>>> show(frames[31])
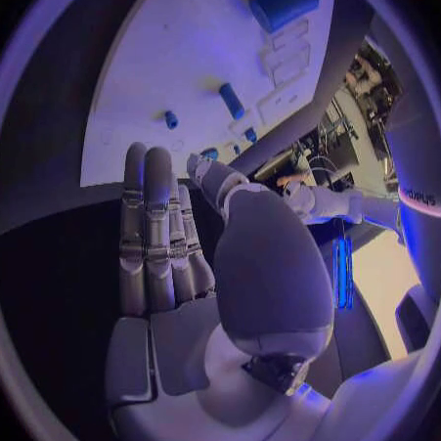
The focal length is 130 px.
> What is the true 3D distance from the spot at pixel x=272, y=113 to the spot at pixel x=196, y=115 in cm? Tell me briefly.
Just about 19.3 centimeters.
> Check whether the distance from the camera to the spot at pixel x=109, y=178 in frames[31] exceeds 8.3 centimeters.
yes
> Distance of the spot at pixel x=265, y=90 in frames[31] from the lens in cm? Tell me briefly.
It's 17.5 centimeters away.
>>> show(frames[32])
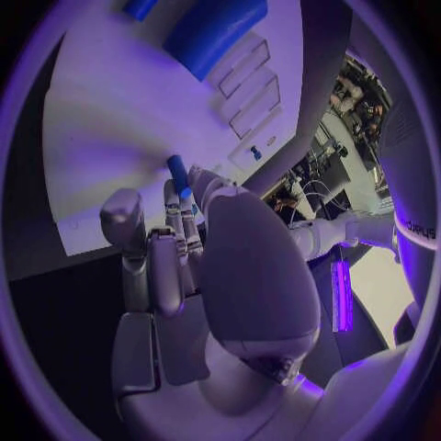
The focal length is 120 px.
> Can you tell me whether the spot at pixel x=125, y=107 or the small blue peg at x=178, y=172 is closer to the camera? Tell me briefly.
The spot at pixel x=125, y=107, it seems.
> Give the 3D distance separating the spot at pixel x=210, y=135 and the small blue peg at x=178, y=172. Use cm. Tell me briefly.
5.9 centimeters or so.
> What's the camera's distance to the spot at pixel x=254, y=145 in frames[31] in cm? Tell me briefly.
It's about 39.9 centimeters away.
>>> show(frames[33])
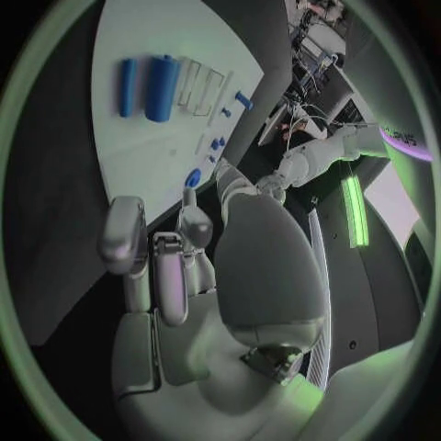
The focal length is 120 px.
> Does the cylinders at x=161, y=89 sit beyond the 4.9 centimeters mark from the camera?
yes
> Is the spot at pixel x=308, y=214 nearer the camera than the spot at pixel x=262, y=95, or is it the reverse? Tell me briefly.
It's the spot at pixel x=262, y=95.
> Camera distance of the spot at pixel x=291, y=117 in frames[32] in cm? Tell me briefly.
Its depth is about 18.5 centimeters.
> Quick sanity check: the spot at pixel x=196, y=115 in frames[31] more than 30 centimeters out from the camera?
no
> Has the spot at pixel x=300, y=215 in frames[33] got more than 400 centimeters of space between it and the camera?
no
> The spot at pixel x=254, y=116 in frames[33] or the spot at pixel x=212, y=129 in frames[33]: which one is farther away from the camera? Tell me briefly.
The spot at pixel x=254, y=116 in frames[33] lies farther out.
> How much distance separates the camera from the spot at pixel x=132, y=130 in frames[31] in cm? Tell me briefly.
11.8 centimeters from the camera.
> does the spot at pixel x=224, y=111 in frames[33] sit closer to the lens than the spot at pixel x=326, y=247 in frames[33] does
yes
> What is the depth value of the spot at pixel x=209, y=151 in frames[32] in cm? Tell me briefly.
Roughly 16.1 centimeters.
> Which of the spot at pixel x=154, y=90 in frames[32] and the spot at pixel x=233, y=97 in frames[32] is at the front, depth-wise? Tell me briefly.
That would be the spot at pixel x=154, y=90 in frames[32].
